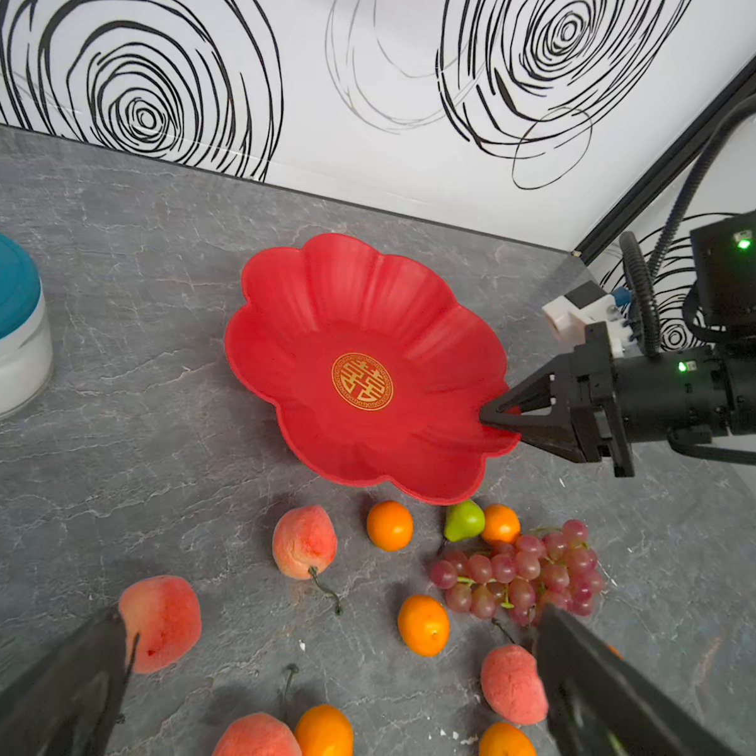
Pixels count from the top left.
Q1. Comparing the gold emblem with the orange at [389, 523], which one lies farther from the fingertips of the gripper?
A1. The gold emblem

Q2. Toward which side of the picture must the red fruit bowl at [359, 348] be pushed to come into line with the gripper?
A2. Left

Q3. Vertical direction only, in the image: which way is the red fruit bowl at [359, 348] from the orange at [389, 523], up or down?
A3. Up

